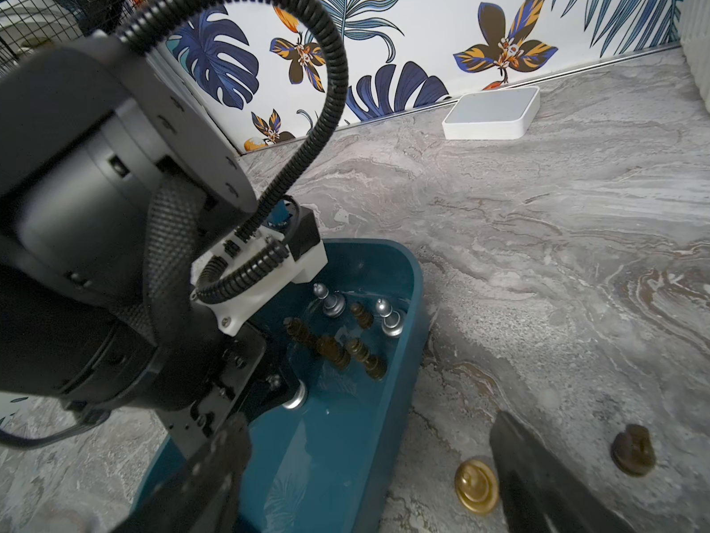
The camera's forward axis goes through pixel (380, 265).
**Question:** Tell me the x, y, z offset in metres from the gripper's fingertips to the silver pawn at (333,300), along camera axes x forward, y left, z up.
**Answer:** (0.212, 0.041, 0.012)

